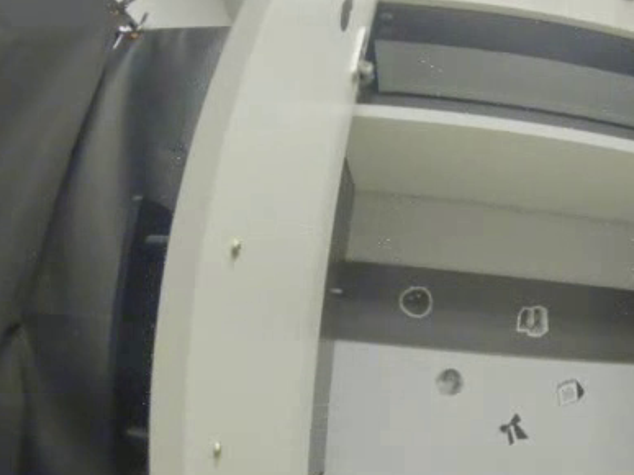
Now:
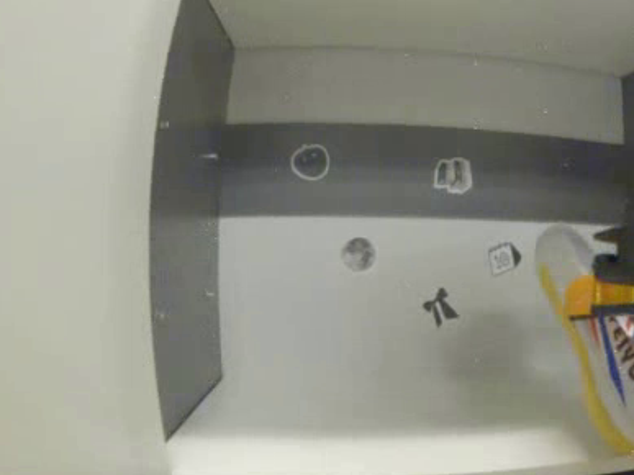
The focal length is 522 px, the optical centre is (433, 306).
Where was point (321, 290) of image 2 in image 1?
[417, 410]
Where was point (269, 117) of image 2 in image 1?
[382, 257]
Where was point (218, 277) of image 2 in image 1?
[330, 393]
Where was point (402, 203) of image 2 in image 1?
[488, 342]
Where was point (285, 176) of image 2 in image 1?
[394, 312]
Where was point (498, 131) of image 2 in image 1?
[573, 284]
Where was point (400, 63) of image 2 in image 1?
[495, 220]
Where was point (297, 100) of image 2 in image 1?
[409, 247]
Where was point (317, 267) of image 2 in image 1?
[414, 390]
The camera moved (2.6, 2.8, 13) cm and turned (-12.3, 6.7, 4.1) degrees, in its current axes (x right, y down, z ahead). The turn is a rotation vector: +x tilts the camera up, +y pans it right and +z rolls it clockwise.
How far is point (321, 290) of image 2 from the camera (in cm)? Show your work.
Same point in image 1: (417, 410)
Lens distortion: too large to triangulate
Depth by eye: about 55.6 cm
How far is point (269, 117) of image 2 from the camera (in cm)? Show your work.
Same point in image 1: (382, 257)
Lens distortion: too large to triangulate
Depth by eye: about 51.4 cm
